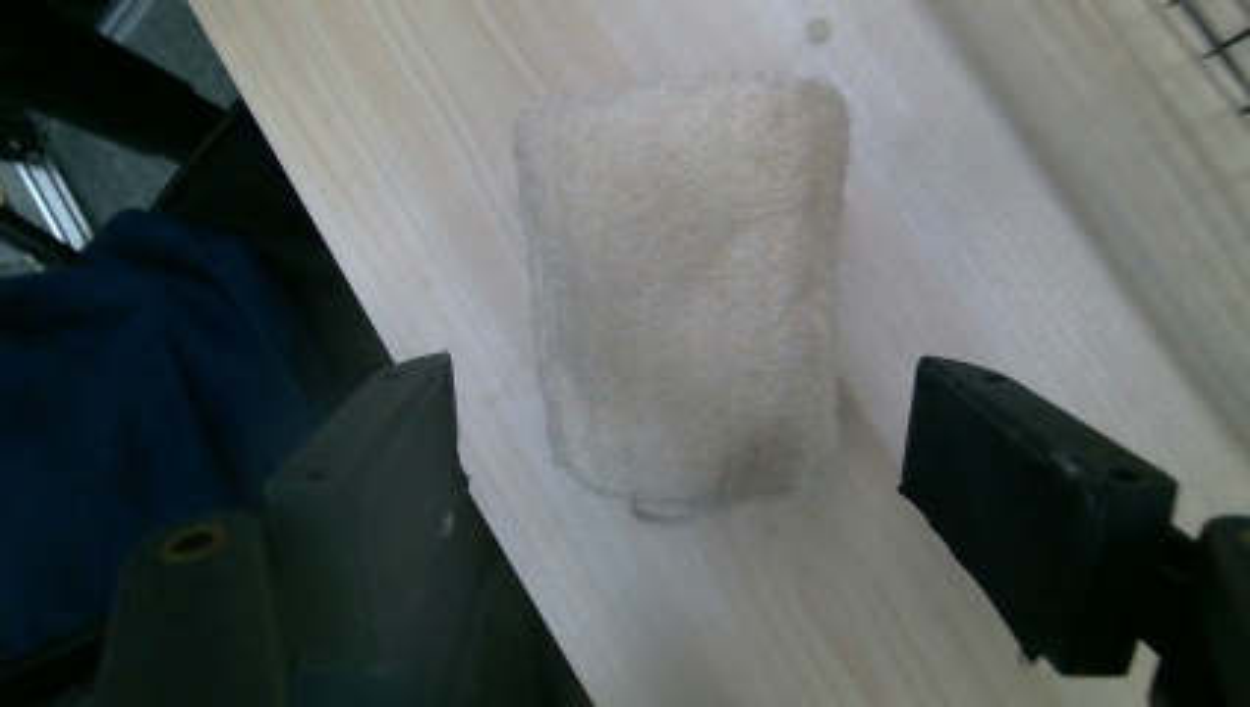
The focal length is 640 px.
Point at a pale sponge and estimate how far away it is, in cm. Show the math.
Location: (685, 278)
Edge pixels: (675, 81), (722, 506)
Apparent size = √((722 - 675)² + (506 - 81)²) = 428 px
True size ≈ 7.5 cm
Distance from the camera = focal length × true size / apparent size = 640 × 7.5 / 428 = 11.2 cm
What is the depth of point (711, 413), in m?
0.113
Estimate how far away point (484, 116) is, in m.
0.186
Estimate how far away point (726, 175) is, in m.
0.106
